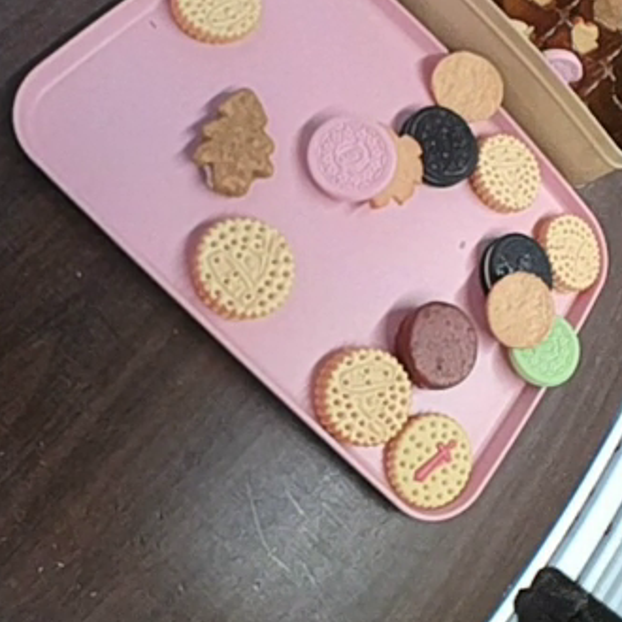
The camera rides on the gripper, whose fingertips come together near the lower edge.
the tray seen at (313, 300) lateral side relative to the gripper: right
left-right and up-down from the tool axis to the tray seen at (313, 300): 2.8 cm right, 4.7 cm down
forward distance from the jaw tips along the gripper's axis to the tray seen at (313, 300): 21.4 cm
